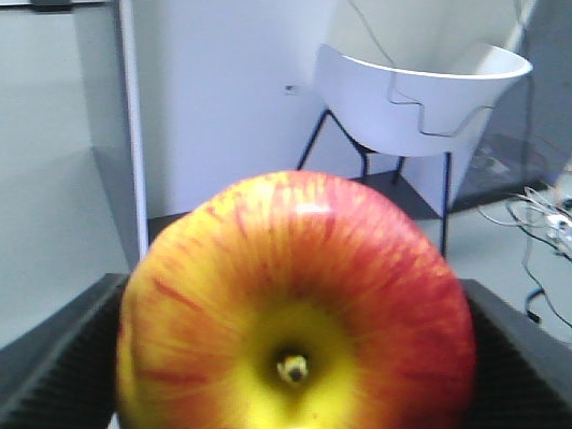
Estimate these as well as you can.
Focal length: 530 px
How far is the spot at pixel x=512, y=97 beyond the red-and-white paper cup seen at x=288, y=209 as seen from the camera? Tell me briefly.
I can't see the red-and-white paper cup here.
is there an apple here
(yes/no)
Yes
Please tell me the depth of the spot at pixel x=310, y=39 as seen from the camera. Tell me briefly.
It's 5.1 feet away.
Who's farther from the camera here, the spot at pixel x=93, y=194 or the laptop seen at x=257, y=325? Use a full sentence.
This image doesn't seem to have a laptop in it.
